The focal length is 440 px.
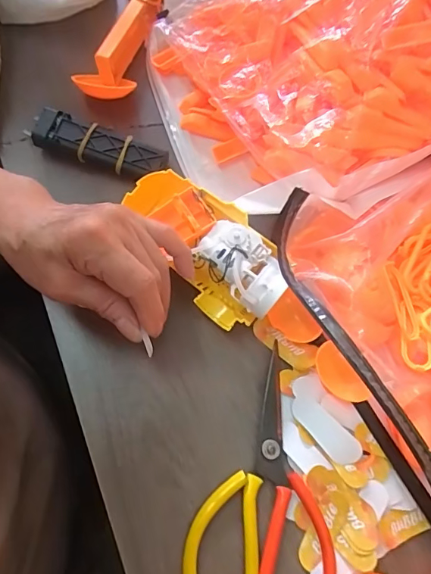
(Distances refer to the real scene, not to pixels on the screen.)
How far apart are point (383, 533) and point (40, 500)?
0.786ft

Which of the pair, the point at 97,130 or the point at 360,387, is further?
the point at 97,130

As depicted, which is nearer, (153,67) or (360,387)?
(360,387)

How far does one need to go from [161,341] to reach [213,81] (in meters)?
0.215

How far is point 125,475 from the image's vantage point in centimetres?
29.7

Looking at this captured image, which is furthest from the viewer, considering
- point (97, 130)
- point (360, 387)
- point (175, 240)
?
point (97, 130)

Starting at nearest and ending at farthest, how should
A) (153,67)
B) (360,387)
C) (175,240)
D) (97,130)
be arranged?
(175,240), (360,387), (97,130), (153,67)

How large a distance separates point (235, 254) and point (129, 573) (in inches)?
8.51

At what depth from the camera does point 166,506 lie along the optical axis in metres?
0.292

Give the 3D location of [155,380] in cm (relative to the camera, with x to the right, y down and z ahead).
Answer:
(-4.4, 6.7, 31.7)

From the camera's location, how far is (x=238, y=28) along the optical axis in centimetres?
35.3

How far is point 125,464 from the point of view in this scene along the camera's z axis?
0.300m

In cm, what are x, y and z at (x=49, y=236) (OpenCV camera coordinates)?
(-9.1, -2.8, 23.2)

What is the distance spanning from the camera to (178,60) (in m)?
0.387

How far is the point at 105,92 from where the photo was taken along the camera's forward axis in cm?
35.5

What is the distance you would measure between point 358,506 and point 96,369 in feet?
0.644

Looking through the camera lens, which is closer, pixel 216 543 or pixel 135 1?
pixel 216 543

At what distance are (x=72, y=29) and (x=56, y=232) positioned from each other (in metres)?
0.308

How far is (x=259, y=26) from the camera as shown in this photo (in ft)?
1.144

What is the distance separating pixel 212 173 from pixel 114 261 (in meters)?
0.171

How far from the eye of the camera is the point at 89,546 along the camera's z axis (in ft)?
1.236

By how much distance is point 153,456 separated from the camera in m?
0.302

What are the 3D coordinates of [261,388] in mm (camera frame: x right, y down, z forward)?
(32, 71, 317)
